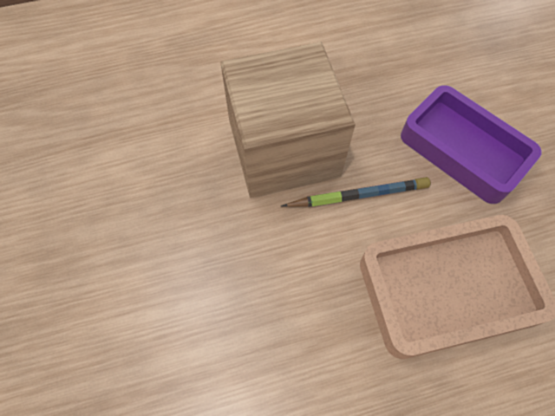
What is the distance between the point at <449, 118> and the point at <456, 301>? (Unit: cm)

12.2 centimeters

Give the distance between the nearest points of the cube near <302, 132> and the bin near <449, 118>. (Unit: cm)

4.7 centimeters

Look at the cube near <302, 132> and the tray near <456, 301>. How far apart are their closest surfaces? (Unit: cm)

5.1 centimeters

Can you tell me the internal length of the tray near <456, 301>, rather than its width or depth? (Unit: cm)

7.8 centimeters

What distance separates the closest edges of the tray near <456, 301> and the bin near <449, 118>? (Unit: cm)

1.4 centimeters

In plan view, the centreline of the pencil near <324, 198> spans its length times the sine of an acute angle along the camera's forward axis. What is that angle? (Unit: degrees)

10 deg

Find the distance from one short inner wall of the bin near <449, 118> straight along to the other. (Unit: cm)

6.5 centimeters

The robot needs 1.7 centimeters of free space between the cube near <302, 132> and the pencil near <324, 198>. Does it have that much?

nope

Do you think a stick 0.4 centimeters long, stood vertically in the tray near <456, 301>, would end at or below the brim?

yep

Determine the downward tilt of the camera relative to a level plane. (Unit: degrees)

65 deg

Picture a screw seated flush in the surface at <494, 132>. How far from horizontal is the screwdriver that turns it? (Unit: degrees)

1 deg

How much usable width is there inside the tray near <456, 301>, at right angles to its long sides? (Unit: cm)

4.8 centimeters

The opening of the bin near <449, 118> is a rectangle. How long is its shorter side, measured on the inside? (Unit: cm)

3.4 centimeters

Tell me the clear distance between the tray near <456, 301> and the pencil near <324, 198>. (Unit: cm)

3.0 centimeters

